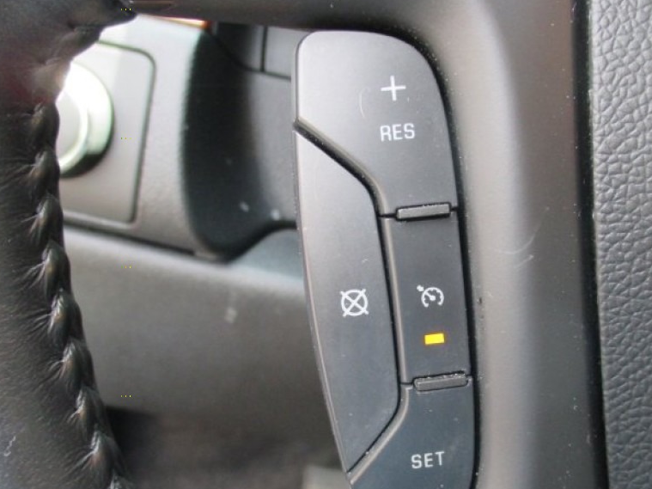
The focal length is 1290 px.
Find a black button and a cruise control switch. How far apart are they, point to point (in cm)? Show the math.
Black button: at (347, 300), depth ≈ 18.8 cm
Cruise control switch: at (386, 282), depth ≈ 18.7 cm
Gap across the image ≈ 0.6 cm
Depth gap = 18.8 − 18.7 = 0.1 cm
Distance = √(gap across the image² + depth gap²) = √(0.6² + 0.1²) = 0.6 cm
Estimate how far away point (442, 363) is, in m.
0.188
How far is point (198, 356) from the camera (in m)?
0.265
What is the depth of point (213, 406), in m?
0.276
